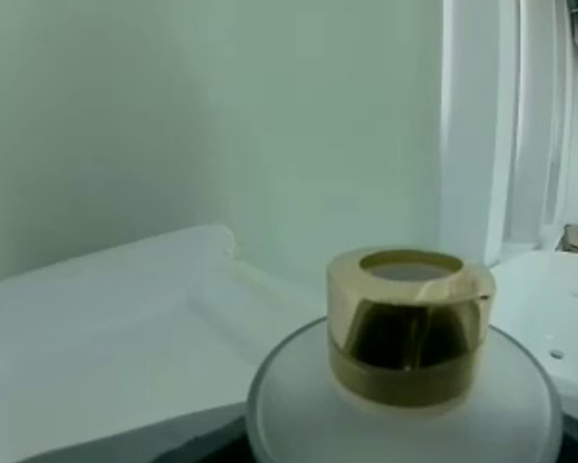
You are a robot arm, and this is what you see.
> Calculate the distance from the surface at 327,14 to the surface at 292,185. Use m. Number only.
0.351
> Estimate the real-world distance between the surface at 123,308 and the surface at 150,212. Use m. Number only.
0.193
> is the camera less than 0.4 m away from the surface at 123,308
Yes
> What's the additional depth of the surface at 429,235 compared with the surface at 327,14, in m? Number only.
0.388
